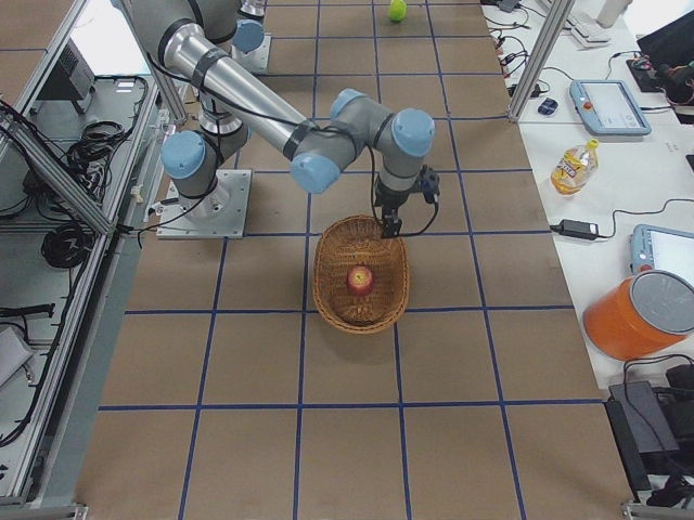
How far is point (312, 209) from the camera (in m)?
1.227
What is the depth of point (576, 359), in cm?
99.3
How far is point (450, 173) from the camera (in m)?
1.299
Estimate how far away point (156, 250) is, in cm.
115.5
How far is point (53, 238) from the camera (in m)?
1.924
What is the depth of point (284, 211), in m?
1.224
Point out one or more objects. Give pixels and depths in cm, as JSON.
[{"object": "black power adapter", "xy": [570, 228], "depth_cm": 125.5}, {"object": "orange cylindrical container", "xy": [652, 310], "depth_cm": 91.9}, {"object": "dark blue checkered pouch", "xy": [547, 107], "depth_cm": 153.3}, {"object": "orange juice bottle", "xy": [577, 165], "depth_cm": 125.0}, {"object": "aluminium frame post", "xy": [550, 31], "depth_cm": 113.0}, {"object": "black electronics box", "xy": [653, 426], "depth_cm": 90.5}]
